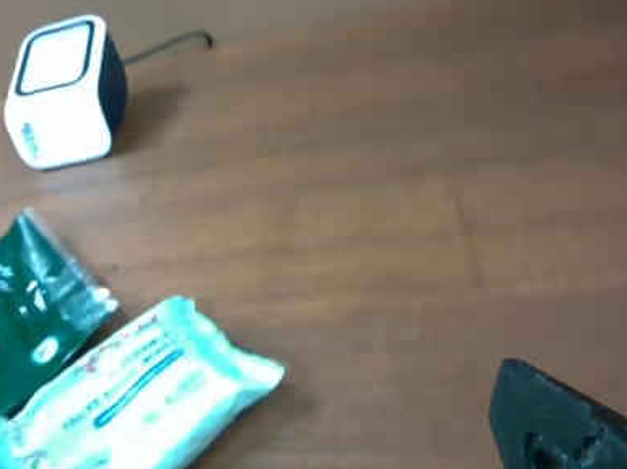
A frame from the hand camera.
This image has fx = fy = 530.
### Suppose the green pack at column 20, row 305 and the pale green packet at column 132, row 411 switched positions. On which side of the green pack at column 20, row 305 would the pale green packet at column 132, row 411 then be, right or left?
left

### A point one quarter of the way from the pale green packet at column 132, row 411 toward the green pack at column 20, row 305 lies on which side of the pale green packet at column 132, row 411, right or left?
left

